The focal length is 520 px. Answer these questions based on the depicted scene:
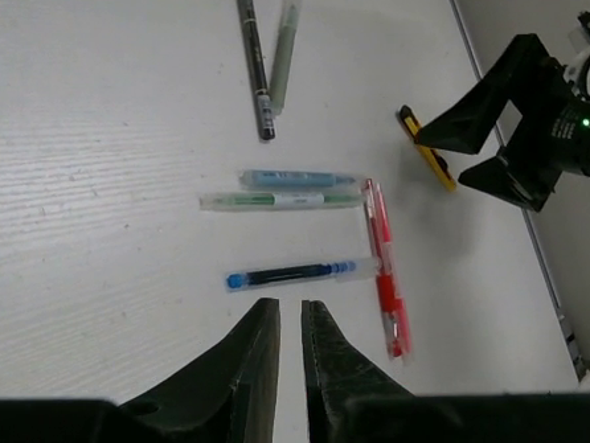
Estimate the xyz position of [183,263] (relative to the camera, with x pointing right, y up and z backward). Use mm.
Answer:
(-68, -26, -316)

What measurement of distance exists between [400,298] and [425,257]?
0.065 metres

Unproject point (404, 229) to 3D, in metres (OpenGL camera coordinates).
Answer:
(0.098, -0.007, -0.464)

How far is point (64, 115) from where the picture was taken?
11.61 inches

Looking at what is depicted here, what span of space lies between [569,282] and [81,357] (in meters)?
0.627

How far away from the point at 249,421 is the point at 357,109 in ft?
1.325

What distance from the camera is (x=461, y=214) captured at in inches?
20.93

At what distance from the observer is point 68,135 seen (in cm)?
29.3

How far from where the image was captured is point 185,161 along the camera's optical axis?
0.337 meters

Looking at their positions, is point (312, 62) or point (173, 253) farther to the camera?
point (312, 62)

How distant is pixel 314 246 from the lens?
0.389 m

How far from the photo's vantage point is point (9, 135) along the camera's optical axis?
273 millimetres

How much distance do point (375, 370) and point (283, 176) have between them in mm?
292

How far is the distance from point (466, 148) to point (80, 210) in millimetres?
292

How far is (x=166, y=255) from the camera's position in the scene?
31.0 centimetres

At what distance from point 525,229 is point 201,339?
18.01 inches

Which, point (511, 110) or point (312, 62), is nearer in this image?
point (312, 62)

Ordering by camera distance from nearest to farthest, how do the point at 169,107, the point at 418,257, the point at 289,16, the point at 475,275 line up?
the point at 169,107, the point at 289,16, the point at 418,257, the point at 475,275

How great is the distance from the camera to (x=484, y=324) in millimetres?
508

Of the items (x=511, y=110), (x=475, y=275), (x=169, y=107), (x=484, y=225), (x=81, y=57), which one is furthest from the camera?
(x=511, y=110)

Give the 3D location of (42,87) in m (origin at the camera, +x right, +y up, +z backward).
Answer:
(-0.139, 0.073, -0.292)

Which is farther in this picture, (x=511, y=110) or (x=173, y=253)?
(x=511, y=110)

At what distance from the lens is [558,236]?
672 mm
